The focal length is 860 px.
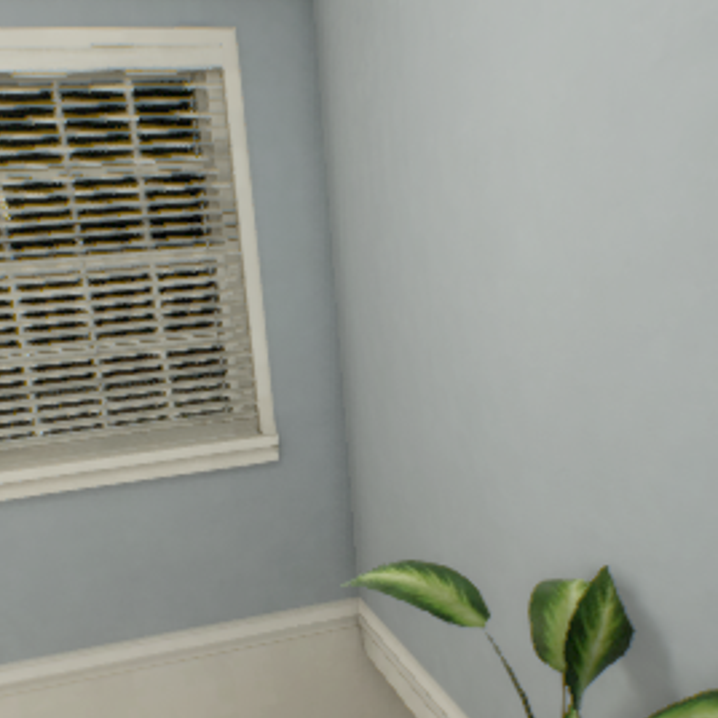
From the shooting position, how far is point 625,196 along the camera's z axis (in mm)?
1672

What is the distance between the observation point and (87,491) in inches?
128

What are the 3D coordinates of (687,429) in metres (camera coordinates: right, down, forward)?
(0.58, 0.14, 1.54)

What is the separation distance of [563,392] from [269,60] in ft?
6.58

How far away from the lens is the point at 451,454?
255 centimetres

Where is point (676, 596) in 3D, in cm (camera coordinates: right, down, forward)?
(60, 46, 159)

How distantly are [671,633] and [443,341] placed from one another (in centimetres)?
114

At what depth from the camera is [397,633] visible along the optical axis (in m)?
3.19

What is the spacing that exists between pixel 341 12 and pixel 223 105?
57 centimetres

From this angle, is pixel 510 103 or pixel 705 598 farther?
pixel 510 103

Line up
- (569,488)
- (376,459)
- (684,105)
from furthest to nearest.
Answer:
(376,459) > (569,488) > (684,105)

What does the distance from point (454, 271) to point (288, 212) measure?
1183 mm

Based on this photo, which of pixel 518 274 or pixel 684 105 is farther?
pixel 518 274

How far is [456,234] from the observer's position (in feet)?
7.82

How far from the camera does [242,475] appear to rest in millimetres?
3451

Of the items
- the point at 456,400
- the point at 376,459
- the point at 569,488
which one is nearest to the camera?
the point at 569,488

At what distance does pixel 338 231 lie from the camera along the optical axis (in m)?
3.38

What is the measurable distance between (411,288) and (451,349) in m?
0.33

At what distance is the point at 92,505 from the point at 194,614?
0.63 m

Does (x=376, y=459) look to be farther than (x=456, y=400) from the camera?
Yes

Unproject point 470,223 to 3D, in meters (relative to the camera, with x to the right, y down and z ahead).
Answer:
(0.28, -0.33, 2.30)

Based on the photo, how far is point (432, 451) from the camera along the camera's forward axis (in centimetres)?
269

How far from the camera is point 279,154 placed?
340cm
